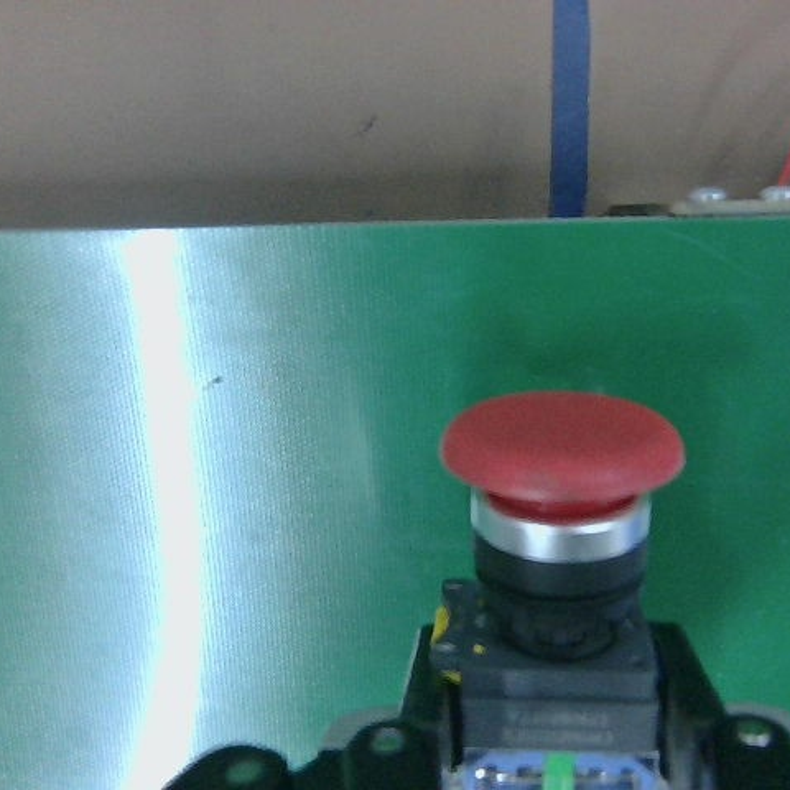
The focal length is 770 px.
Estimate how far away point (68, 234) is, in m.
0.154
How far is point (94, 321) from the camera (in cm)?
15.8
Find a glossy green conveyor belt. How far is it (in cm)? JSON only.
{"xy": [216, 517], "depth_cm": 16.8}
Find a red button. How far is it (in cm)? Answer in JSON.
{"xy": [557, 456], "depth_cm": 12.8}
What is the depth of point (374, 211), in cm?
21.7
